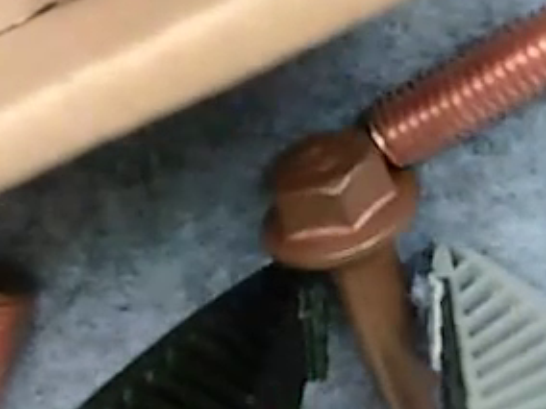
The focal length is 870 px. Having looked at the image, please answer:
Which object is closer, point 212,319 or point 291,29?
point 291,29

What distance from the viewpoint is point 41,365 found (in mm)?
141

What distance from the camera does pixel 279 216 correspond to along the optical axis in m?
0.109

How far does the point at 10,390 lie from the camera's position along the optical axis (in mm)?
144

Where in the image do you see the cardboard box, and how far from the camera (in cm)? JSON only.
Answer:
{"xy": [139, 54], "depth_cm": 6.0}

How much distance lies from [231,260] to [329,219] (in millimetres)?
26

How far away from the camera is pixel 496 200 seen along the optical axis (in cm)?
11.7

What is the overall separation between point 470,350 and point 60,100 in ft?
0.201

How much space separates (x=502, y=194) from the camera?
11.6 cm

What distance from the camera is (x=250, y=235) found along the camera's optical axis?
0.410ft

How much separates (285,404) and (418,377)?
2.0cm

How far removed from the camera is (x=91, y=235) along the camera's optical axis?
0.421 feet

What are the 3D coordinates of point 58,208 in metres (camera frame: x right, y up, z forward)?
(-0.030, 0.000, 0.127)

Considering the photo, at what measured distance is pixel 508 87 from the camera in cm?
10.3

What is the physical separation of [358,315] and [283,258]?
0.015 metres

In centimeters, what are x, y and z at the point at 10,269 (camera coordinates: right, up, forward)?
(-3.8, -0.9, 13.3)

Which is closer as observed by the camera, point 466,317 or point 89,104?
point 89,104

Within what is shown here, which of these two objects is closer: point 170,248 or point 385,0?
point 385,0
